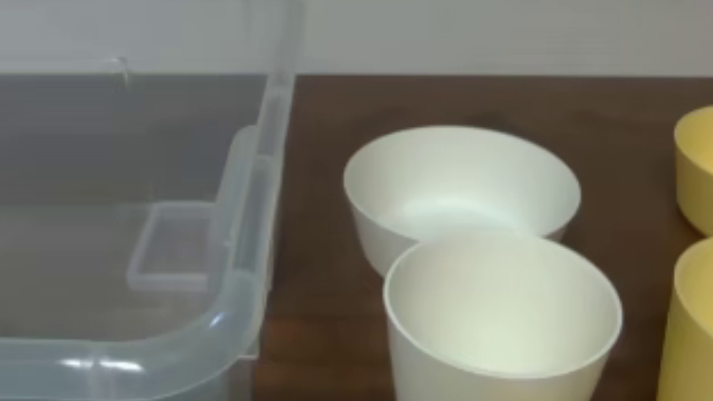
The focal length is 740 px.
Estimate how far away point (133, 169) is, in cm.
42.4
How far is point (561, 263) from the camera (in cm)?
26.7
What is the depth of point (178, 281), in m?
0.384
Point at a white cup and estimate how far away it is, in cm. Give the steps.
Pixel: (443, 181)
Opposite edges: (354, 210), (568, 166)
Apparent span = √((568 − 354)² + (210 − 166)²) = 218 px
Actual span ≈ 11.6 cm
Depth = focal length × actual span / apparent span = 740 × 11.6 / 218 = 39.4 cm
